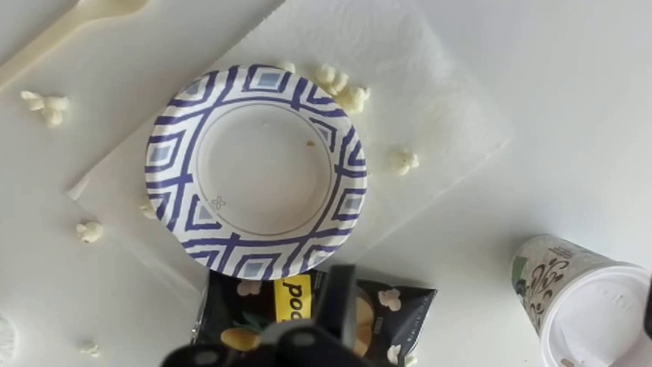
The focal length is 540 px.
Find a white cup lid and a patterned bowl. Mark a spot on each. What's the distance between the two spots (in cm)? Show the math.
White cup lid: pixel (597, 322), depth ~ 35.8 cm
Patterned bowl: pixel (258, 254), depth ~ 40.3 cm
Difference across the image ~ 23.9 cm
Depth difference = 40.3 - 35.8 = 4.5 cm
Total distance = sqrt(difference across the image**2 + depth difference**2) = sqrt(23.9**2 + 4.5**2) = 24.3 cm
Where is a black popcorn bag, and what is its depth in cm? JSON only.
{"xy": [395, 313], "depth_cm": 42.1}
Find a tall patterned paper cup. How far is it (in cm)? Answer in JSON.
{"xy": [553, 272], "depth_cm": 37.2}
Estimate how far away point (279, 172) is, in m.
0.411
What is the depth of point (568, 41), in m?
0.412
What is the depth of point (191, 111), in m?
0.368
